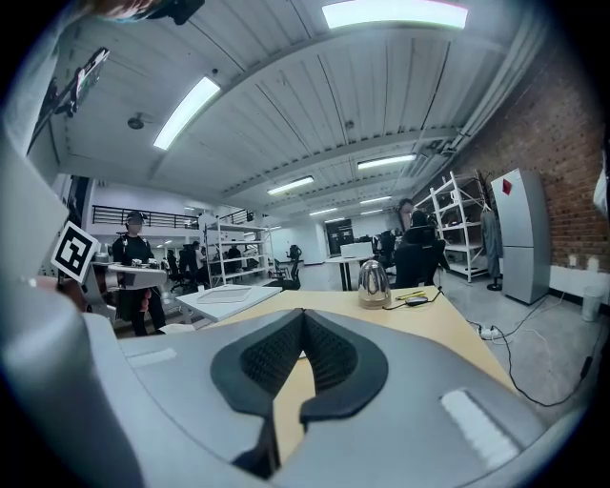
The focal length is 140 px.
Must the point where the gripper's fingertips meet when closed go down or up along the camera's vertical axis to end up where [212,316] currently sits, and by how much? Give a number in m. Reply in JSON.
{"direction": "down", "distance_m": 0.377}

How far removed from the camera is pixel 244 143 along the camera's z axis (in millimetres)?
2009

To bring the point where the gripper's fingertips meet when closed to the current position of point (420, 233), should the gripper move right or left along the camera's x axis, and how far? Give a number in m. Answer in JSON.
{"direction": "right", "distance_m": 0.921}

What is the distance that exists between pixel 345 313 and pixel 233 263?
3630 mm

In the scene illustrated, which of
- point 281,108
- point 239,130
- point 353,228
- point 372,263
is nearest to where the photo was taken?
point 372,263

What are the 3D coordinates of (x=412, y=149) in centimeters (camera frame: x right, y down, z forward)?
(233.9, -195.1, 240.1)

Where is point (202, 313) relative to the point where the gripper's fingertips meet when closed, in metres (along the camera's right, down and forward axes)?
(-0.616, 0.401, 0.607)

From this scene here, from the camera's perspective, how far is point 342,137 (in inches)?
86.16

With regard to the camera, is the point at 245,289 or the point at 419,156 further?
the point at 419,156

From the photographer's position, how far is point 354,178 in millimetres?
3880

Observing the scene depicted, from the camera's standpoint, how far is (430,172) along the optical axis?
3.076 meters

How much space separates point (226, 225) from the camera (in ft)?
9.977

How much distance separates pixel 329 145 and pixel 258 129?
128.1 cm

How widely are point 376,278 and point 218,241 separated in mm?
3173

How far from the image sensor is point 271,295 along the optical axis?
40.15 inches

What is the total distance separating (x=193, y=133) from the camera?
4.887 ft

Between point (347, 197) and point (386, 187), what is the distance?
139.5 cm

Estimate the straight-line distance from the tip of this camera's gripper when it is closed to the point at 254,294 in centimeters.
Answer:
104.0

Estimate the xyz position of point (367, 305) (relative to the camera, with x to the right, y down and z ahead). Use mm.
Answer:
(278, 297, 577)

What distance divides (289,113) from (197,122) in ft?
4.102

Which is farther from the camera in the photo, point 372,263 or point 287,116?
point 287,116

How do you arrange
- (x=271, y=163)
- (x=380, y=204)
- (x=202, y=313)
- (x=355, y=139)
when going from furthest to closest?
(x=380, y=204) > (x=271, y=163) > (x=355, y=139) > (x=202, y=313)

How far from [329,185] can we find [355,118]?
2.463 m

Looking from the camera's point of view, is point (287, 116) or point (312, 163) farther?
point (312, 163)

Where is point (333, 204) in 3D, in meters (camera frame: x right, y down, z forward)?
(0.999, -1.208, 4.934)

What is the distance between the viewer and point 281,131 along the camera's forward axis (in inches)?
75.07

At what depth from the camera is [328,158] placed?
8.197ft
